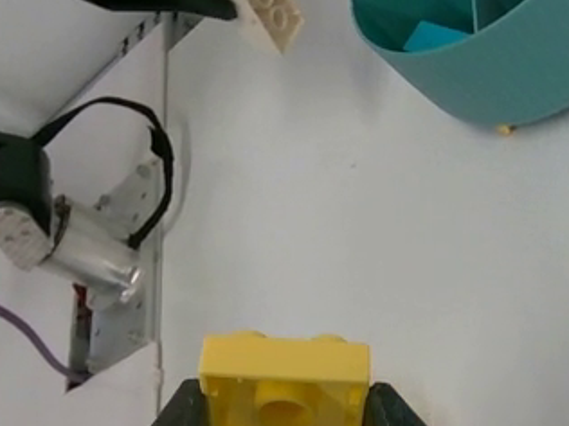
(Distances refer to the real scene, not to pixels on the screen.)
distance between pixel (119, 33) and pixel (539, 356) = 69 centimeters
pixel (85, 229) distance to camera = 59 centimeters
pixel (45, 405) observed depth = 65 centimeters
pixel (429, 299) / pixel (242, 299) distance = 17 centimeters
depth of pixel (429, 299) = 40 centimeters
nearer to lens (pixel (539, 356) / pixel (242, 299)) = pixel (539, 356)
